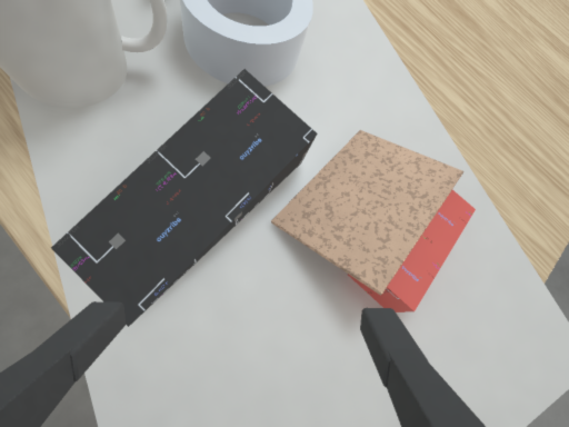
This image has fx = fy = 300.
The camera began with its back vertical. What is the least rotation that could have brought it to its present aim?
about 67°

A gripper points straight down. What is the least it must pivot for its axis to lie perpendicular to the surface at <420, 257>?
about 0°

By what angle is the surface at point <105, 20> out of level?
about 88°

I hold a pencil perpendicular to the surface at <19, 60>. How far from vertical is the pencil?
about 88°

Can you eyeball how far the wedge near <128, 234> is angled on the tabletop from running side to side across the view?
about 48°

